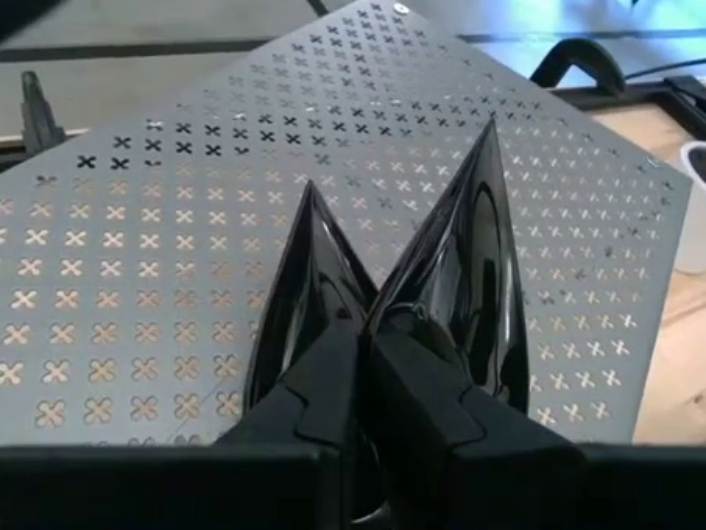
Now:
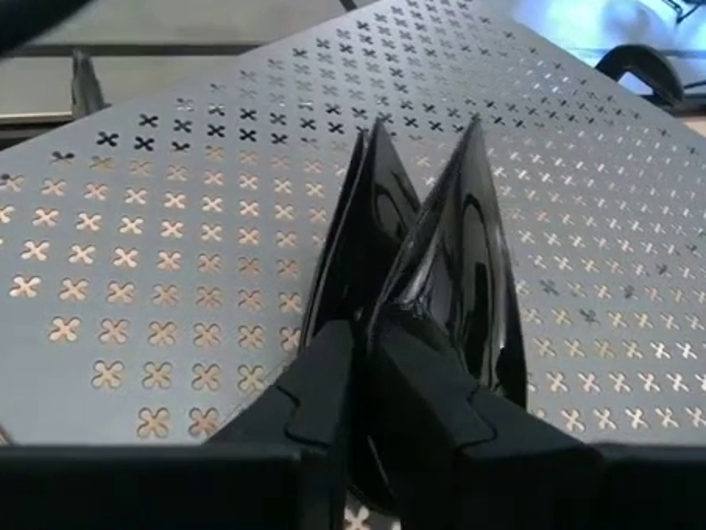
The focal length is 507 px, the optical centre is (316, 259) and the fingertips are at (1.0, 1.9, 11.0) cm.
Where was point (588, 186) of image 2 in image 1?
[512, 196]
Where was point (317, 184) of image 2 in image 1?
[277, 192]
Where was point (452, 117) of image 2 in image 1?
[400, 122]
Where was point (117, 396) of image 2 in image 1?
[62, 432]
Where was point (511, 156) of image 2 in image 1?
[454, 155]
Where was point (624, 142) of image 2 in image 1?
[548, 149]
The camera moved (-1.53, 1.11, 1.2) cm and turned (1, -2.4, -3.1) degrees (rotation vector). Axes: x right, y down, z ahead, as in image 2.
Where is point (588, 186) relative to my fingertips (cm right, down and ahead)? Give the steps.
Match in image 1: (512, 196)
Lens distortion: small
With the camera's turn undone = (512, 196) rotated by (-1, 2.4, 3.1) degrees = (539, 215)
Parallax in x = 539 - 588 = -49 px
Pixels from centre = 539 - 316 = 223 px
Depth = (focal length · move right - pixels from centre · move ahead) / parallax = (507 · (-1.53) - 223 · 1.2) / (-49) = (-775.71 - 267.6) / (-49) = -1043.31 / (-49) = 21.3 cm
Right of the camera = (x - centre x) · depth / focal length = (588 - 316) · 21.3 / 507 = 11.4 cm
Down from the camera = (y - centre y) · depth / focal length = (186 - 259) · 21.3 / 507 = -3.1 cm
From the fingertips = (right, down, depth) - fingertips = (11.4, -3.1, 21.3) - (1.0, 1.9, 11.0) = (10.4, -5.0, 10.3) cm
Between the fingers? no
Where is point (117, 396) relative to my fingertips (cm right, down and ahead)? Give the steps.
Match in image 1: (62, 432)
Lens distortion: small
With the camera's turn undone = (62, 432) rotated by (-1, 2.4, 3.1) degrees = (78, 425)
Parallax in x = 78 - 117 = -39 px
Pixels from centre = 78 - 316 = -238 px
Depth = (focal length · move right - pixels from centre · move ahead) / parallax = (507 · (-1.53) - (-238) · 1.2) / (-39) = (-775.71 - (-285.6)) / (-39) = -490.11 / (-39) = 12.6 cm
Right of the camera = (x - centre x) · depth / focal length = (117 - 316) · 12.6 / 507 = -4.9 cm
Down from the camera = (y - centre y) · depth / focal length = (396 - 259) · 12.6 / 507 = 3.4 cm
From the fingertips = (right, down, depth) - fingertips = (-4.9, 3.4, 12.6) - (1.0, 1.9, 11.0) = (-5.9, 1.5, 1.6) cm
Between the fingers? no
